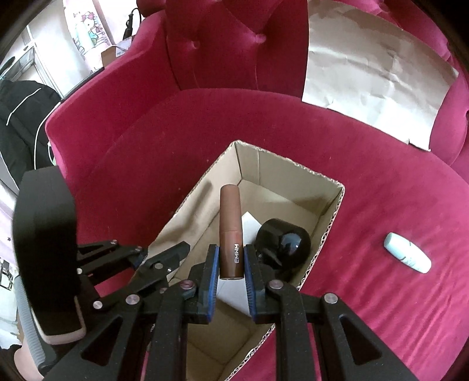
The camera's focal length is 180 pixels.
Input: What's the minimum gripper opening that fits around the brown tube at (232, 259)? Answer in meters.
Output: 0.016 meters
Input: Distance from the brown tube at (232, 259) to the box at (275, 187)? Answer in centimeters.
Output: 11.8 centimeters
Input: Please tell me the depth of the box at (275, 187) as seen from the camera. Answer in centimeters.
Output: 20.5 centimeters
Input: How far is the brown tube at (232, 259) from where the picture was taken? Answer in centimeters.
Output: 11.4 centimeters
